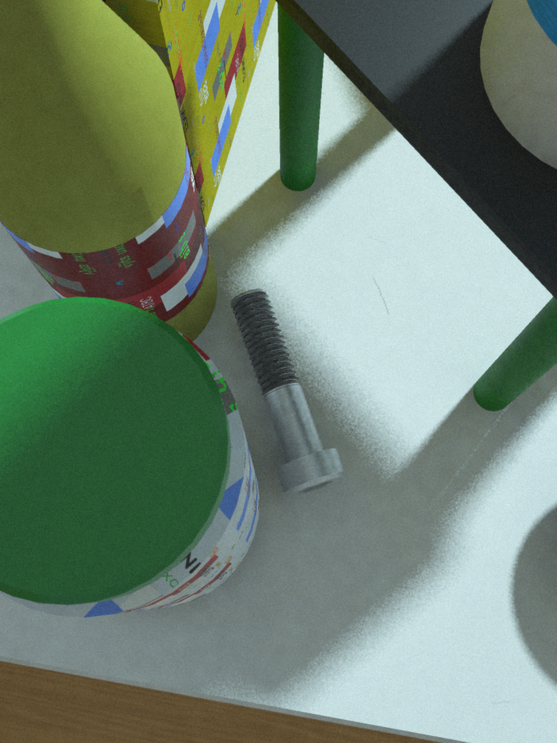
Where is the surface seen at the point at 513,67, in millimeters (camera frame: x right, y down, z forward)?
(59, -77, 219)

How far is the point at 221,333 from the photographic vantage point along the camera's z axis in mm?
355

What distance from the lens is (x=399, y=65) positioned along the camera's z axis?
242mm

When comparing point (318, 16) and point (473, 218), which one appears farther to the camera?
point (473, 218)

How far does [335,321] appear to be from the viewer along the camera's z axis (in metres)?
0.356

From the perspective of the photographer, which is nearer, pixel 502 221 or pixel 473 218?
pixel 502 221

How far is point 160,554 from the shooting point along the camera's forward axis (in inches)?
7.50

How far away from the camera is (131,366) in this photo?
20.1 centimetres

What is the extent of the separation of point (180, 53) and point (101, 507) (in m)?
0.144

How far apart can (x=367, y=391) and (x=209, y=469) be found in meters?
0.163

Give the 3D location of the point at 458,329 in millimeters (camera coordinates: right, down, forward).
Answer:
(74, -17, 355)

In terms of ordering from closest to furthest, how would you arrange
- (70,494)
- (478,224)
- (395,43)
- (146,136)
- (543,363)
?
(70,494)
(146,136)
(395,43)
(543,363)
(478,224)

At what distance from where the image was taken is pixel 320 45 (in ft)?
0.820

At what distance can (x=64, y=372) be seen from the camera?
0.201m

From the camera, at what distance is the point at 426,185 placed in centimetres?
37.1

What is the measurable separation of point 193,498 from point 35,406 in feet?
0.139

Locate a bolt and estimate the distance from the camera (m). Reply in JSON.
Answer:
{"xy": [284, 399], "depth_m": 0.327}

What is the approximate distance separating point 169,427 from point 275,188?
19.8cm
